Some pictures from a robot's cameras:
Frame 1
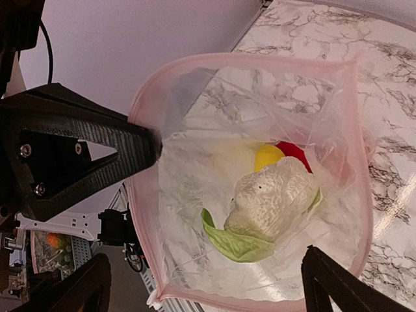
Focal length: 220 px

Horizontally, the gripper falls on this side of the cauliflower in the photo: left
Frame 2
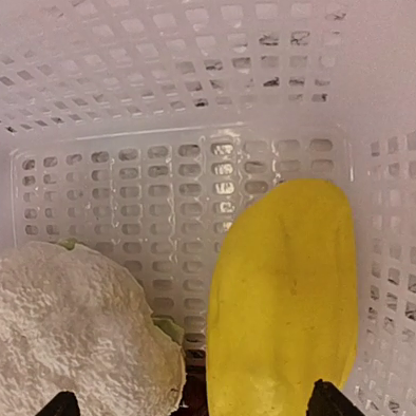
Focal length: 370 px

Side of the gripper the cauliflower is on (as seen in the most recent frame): left
